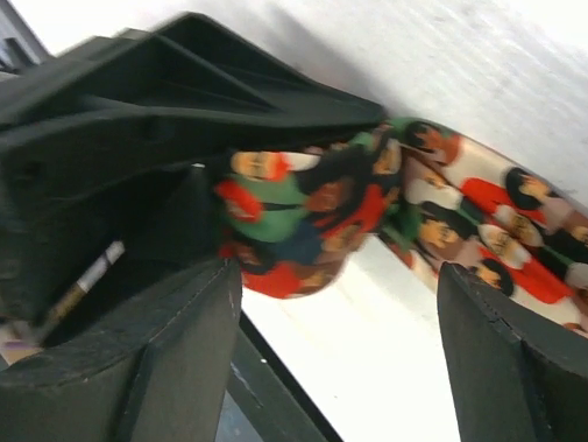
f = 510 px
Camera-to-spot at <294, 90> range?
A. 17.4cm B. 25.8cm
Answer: A
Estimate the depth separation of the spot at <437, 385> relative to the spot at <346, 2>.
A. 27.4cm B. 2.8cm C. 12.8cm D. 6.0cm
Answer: D
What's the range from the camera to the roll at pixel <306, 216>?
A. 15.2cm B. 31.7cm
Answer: A
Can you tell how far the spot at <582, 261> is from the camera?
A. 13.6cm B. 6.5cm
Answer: A
